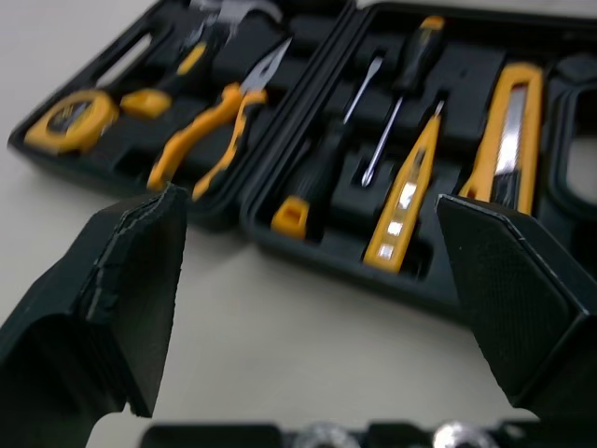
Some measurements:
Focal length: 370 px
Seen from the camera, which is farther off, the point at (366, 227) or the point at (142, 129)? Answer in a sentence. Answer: I think the point at (142, 129).
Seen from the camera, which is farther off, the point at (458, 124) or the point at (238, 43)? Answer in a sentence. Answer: I think the point at (238, 43).
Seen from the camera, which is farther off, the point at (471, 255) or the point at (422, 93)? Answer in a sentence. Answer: I think the point at (422, 93).
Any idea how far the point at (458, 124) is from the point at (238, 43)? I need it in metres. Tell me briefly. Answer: Roughly 0.170 m.
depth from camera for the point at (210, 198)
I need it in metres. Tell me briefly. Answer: Somewhere near 0.204 m.
